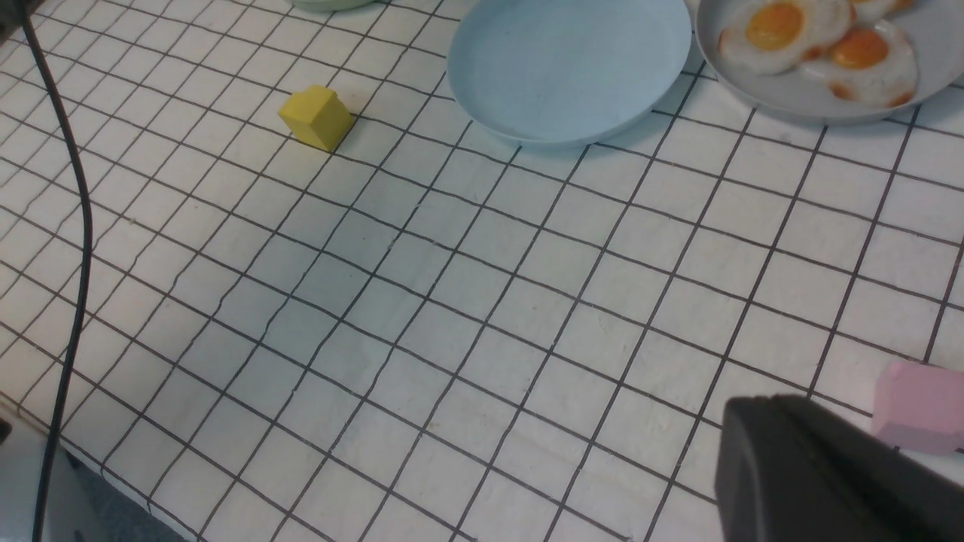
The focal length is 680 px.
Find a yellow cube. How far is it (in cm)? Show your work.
Location: (316, 115)
Opposite edges: (294, 93), (340, 139)
Span in pixels = √((340 - 294)² + (139 - 93)²) = 65 px
Actual span ≈ 5.0 cm
Distance from the camera = focal length · actual span / span in pixels = 680 · 5.0 / 65 = 52.3 cm
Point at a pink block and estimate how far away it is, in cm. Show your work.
Location: (919, 397)
Opposite edges: (915, 449), (925, 365)
Span in pixels = √((925 - 915)² + (449 - 365)²) = 85 px
Actual span ≈ 4.4 cm
Distance from the camera = focal length · actual span / span in pixels = 680 · 4.4 / 85 = 35.2 cm
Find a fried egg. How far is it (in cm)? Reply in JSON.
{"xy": [781, 32], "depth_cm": 49.3}
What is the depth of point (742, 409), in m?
0.102
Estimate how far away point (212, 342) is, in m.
0.509
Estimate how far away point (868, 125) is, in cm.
45.8
